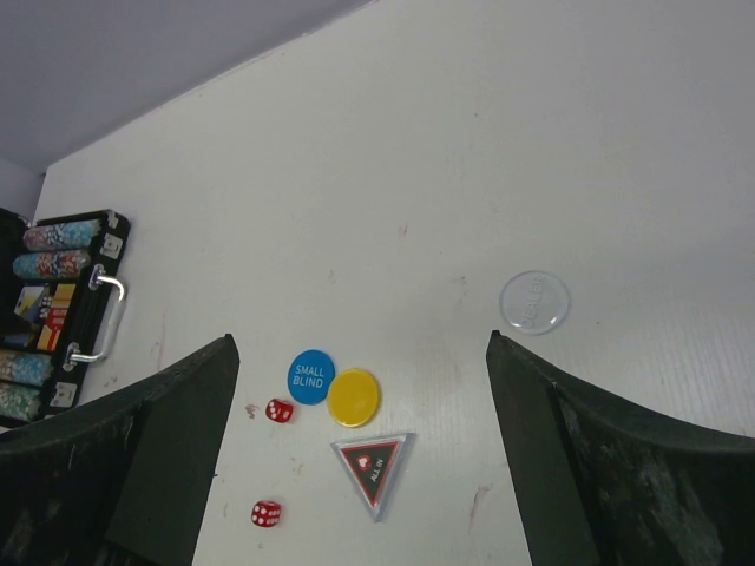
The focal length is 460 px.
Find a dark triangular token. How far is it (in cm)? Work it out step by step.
Pixel: (371, 460)
Endpoints: (372, 437), (382, 515)
Size in the image = √((382 − 372)² + (515 − 437)²) = 79 px
Actual size ≈ 5.8 cm
Depth = focal length × actual size / size in the image = 460 × 5.8 / 79 = 33.8 cm
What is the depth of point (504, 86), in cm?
43.0
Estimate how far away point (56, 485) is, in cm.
6.6
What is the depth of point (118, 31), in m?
0.598
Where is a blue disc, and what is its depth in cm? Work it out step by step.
Pixel: (313, 370)
Endpoints: (311, 350), (311, 403)
Size in the image = 403 − 350 = 53 px
Actual size ≈ 4.8 cm
Depth = focal length × actual size / size in the image = 460 × 4.8 / 53 = 41.7 cm
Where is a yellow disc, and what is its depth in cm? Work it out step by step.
Pixel: (355, 389)
Endpoints: (337, 422), (369, 374)
Size in the image = √((369 − 337)² + (422 − 374)²) = 58 px
Actual size ≈ 5.0 cm
Depth = focal length × actual size / size in the image = 460 × 5.0 / 58 = 39.7 cm
